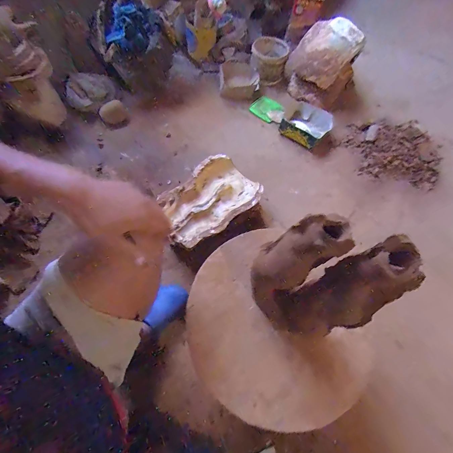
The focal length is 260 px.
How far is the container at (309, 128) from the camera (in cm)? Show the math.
Edges: (286, 112), (327, 134)
Physical span ≈ 21.3 cm
Span in the image = √((327 − 286)² + (134 − 112)²) = 47 px
Depth = focal length × physical span / span in the image = 260 × 21.3 / 47 = 117.8 cm
